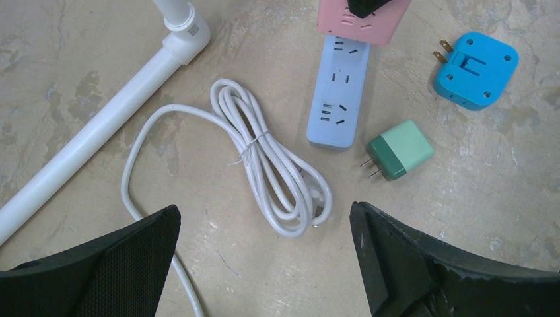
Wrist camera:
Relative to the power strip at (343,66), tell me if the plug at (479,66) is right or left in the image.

right

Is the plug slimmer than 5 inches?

yes

